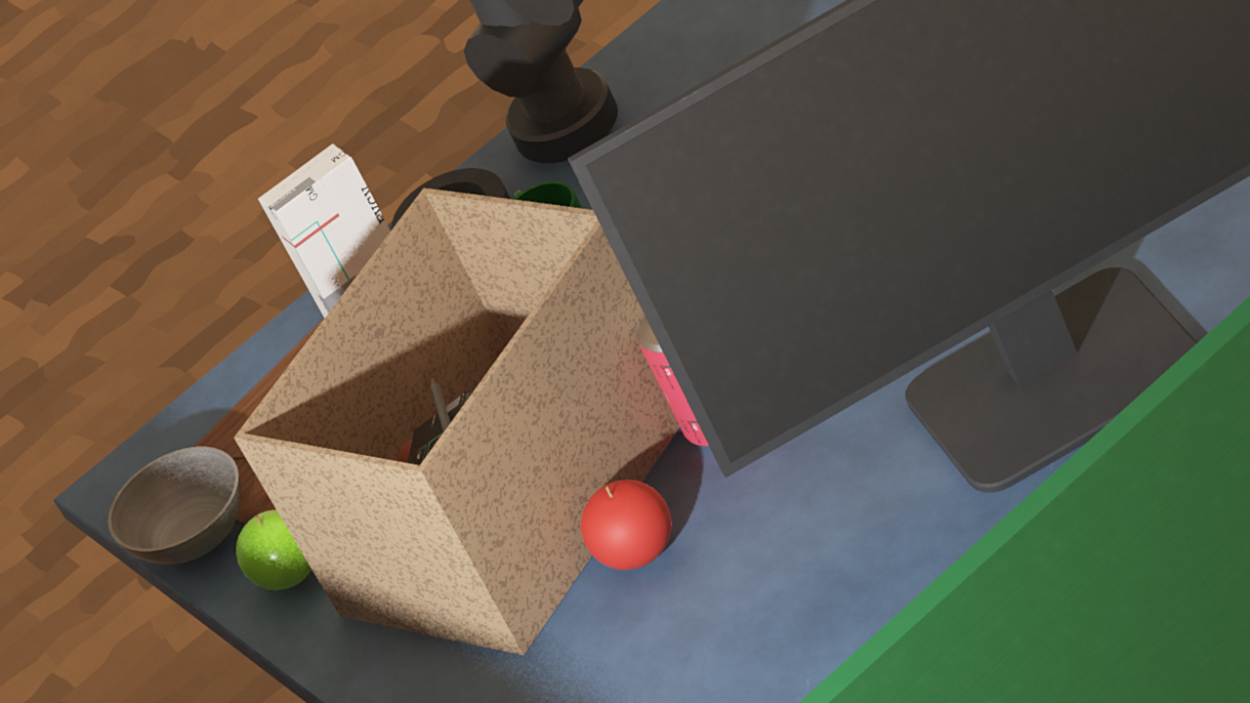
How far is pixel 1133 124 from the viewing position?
3.324 meters

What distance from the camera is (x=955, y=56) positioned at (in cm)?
322.4

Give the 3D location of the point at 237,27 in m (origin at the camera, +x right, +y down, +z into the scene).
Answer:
(-0.545, -0.456, 5.880)

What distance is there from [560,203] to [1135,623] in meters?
0.819

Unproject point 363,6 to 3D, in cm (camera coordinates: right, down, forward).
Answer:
(-36.3, -48.0, 580.4)

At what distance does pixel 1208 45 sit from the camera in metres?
3.310

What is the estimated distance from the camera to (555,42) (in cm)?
384.3

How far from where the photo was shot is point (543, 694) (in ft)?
11.126

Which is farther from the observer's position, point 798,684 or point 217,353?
point 217,353

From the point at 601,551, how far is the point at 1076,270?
451 millimetres

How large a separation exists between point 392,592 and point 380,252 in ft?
0.949

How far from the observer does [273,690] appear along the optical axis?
4837 millimetres

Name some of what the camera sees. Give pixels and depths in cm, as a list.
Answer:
- bowl (178, 506): 372.1 cm
- monitor (928, 217): 329.7 cm

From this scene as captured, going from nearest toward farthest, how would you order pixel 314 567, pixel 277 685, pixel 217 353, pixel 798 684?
pixel 798 684 < pixel 314 567 < pixel 277 685 < pixel 217 353

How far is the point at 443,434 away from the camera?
331.8 cm

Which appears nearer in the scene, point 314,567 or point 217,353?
point 314,567

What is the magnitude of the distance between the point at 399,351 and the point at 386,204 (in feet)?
6.237

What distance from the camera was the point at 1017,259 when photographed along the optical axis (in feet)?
10.997
